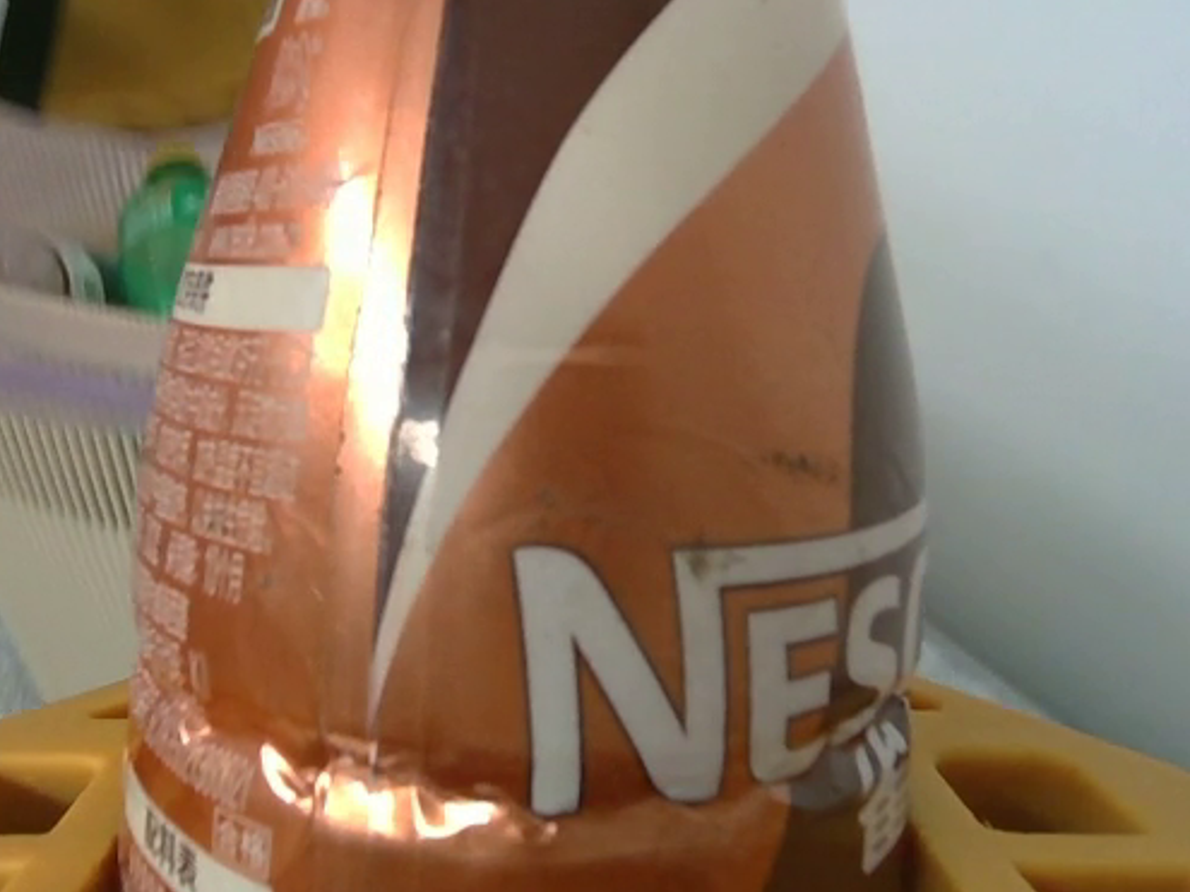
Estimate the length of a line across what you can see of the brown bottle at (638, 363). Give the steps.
True size ≈ 4.4 cm
Edge pixels: (167, 363), (907, 363)
Apparent size = 907 - 167 = 740 px
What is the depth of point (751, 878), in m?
0.047
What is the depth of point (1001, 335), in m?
0.539
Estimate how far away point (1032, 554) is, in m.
0.562
